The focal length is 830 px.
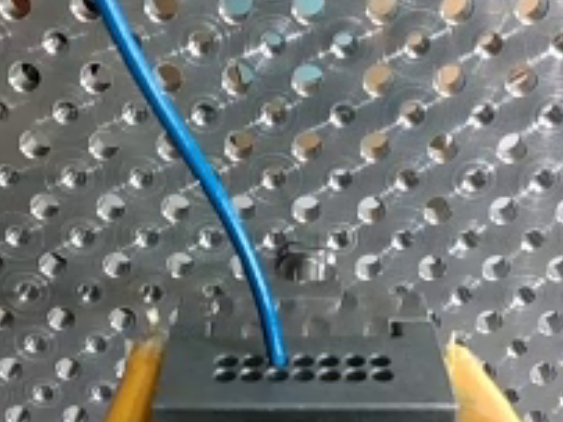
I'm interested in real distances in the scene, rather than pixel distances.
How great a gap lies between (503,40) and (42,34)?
0.13 m

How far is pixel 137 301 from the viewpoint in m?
0.27

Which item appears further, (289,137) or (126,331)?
(126,331)

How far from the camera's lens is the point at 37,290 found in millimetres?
271

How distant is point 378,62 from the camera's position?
23.7 cm

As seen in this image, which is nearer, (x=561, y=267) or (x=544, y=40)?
(x=544, y=40)

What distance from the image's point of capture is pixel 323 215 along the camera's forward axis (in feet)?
0.84

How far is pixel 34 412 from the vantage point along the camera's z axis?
0.955 feet

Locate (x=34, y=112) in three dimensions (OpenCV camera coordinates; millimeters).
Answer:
(-71, -28, 245)

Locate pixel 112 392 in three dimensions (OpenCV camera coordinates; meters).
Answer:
(-0.059, 0.063, 0.289)

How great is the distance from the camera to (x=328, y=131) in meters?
0.24

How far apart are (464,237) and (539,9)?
0.07m

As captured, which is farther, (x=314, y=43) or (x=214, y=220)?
(x=214, y=220)

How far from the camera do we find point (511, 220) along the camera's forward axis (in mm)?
256

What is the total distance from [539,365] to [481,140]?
0.09 meters

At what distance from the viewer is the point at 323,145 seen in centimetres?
24.7

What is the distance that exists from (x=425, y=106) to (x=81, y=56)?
0.323 feet
